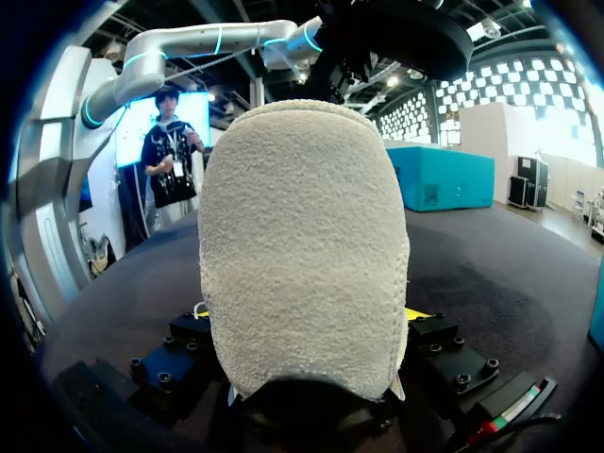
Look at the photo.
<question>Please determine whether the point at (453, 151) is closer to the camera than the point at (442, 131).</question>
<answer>yes</answer>
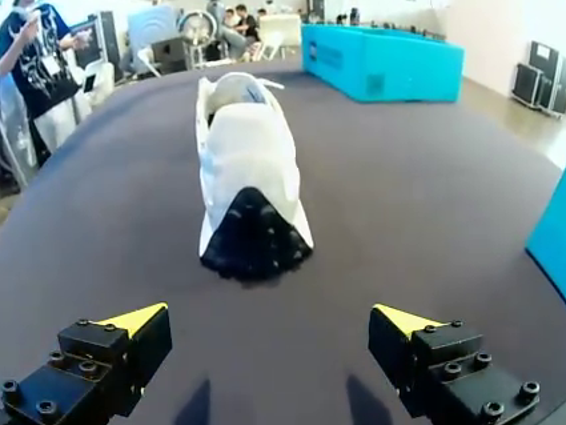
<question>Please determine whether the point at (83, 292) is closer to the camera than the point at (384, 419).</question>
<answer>no</answer>
